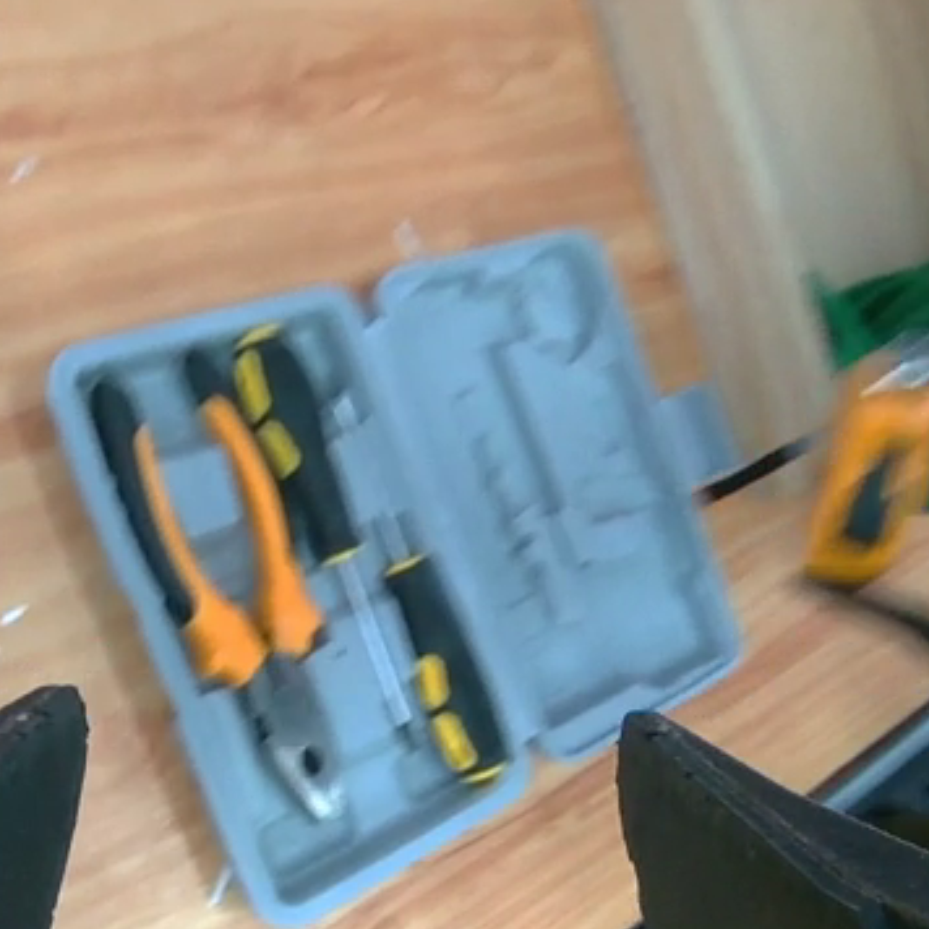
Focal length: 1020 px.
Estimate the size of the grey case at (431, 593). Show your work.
Physical size ≈ 19.8 cm
Endpoints: (309, 290), (514, 798)
Size in pixels = √((514 - 309)² + (798 - 290)²) = 548 px
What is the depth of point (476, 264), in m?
0.409
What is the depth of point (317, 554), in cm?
35.8
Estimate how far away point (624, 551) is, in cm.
43.5
